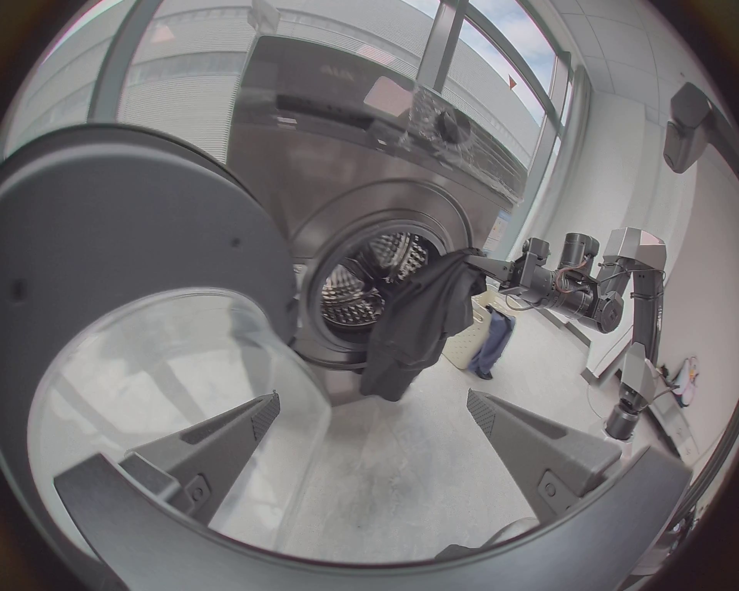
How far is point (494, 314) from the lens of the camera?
72.7cm

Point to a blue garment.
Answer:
(493, 343)

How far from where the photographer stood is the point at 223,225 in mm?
107

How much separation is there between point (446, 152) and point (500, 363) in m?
1.224

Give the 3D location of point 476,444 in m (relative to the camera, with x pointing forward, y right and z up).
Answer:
(0.601, 0.416, -0.580)

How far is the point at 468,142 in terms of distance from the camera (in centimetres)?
26.4

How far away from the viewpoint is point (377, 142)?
0.226 metres

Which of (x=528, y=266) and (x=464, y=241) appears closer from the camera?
(x=528, y=266)

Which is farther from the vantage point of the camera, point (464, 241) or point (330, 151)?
point (464, 241)

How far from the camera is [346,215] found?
0.284 m

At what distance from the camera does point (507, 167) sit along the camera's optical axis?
0.327 m

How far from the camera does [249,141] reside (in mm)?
172

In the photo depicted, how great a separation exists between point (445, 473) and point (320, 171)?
2.819ft

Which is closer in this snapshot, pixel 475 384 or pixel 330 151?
pixel 330 151

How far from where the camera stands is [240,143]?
6.65 inches

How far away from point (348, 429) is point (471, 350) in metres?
0.628

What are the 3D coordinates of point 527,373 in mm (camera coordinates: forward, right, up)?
(1020, 1017, -505)

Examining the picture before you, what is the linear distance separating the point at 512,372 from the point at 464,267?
112.3 cm
